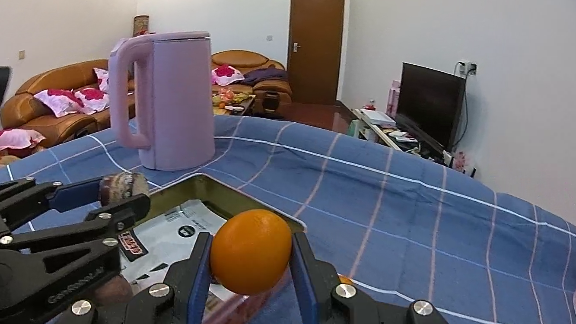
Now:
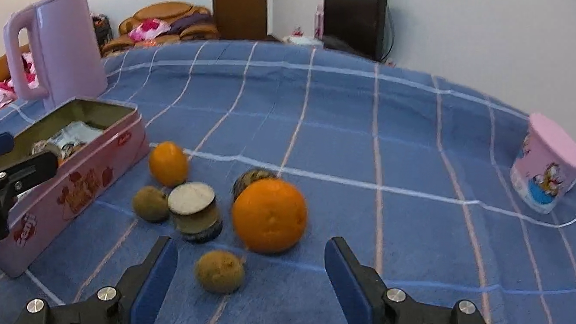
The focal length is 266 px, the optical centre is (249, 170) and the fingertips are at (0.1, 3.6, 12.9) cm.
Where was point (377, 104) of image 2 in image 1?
[492, 234]
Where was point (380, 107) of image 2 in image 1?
[493, 237]
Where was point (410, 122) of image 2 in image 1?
[514, 253]
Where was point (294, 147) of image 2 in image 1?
[434, 279]
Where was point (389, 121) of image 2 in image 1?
[498, 251]
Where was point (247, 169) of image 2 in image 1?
[408, 304]
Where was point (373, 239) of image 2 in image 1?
out of view
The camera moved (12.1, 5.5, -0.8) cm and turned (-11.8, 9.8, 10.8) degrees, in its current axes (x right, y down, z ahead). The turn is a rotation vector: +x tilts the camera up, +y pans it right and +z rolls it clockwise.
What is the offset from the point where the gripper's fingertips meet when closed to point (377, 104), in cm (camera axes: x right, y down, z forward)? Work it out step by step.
Match in image 1: (492, 234)
Lens distortion: too large to triangulate
Depth by eye ≈ 29.4 cm
Right of the camera ≈ 15.9 cm
Down from the camera ≈ -8.2 cm
Offset = (right, down, depth) - fingertips = (15.9, -8.2, 29.4) - (0.1, 3.6, 12.9) = (15.8, -11.8, 16.5) cm
Between the fingers? no
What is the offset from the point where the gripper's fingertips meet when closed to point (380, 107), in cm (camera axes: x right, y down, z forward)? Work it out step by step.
Match in image 1: (493, 237)
Lens distortion: too large to triangulate
Depth by eye ≈ 29.3 cm
Right of the camera ≈ 16.1 cm
Down from the camera ≈ -7.8 cm
Offset = (right, down, depth) - fingertips = (16.1, -7.8, 29.3) - (0.1, 3.6, 12.9) = (16.0, -11.4, 16.4) cm
Between the fingers? no
